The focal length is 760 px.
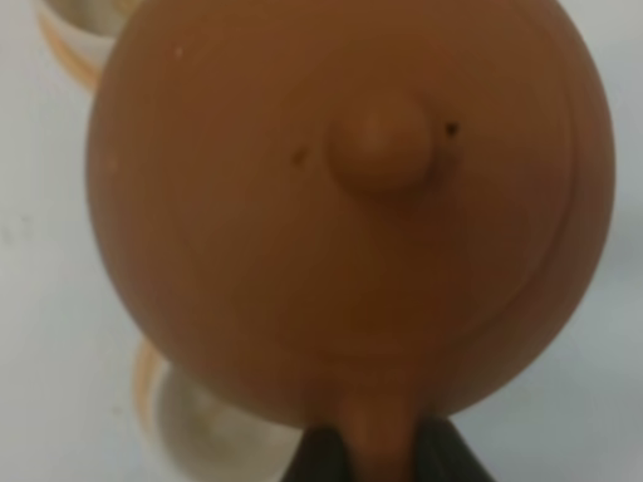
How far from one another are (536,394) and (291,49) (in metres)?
0.21

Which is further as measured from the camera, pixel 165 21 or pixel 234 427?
pixel 234 427

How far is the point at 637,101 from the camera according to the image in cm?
32.0

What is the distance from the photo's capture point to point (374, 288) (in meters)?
0.14

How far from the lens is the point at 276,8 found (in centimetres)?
13.7

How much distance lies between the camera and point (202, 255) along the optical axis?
135 millimetres

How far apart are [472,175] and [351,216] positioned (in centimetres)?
2.5

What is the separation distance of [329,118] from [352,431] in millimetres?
56

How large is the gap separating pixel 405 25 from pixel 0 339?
20.9 centimetres

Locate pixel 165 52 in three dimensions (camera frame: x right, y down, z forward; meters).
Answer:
(-0.028, -0.034, 0.140)

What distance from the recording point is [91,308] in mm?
291

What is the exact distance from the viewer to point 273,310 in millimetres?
135

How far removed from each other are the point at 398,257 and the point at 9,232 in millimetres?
199

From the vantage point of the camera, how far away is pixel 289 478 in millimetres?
97

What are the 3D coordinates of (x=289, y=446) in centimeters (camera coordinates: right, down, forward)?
(-1.2, 7.5, 27.7)

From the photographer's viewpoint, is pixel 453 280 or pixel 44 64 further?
pixel 44 64

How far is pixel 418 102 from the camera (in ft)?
0.46

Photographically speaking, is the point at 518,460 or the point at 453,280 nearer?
the point at 453,280

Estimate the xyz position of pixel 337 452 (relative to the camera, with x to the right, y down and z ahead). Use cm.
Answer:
(0.2, 2.9, 10.3)

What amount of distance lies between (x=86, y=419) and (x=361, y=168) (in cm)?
19.5

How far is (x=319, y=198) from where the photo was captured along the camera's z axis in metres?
0.14
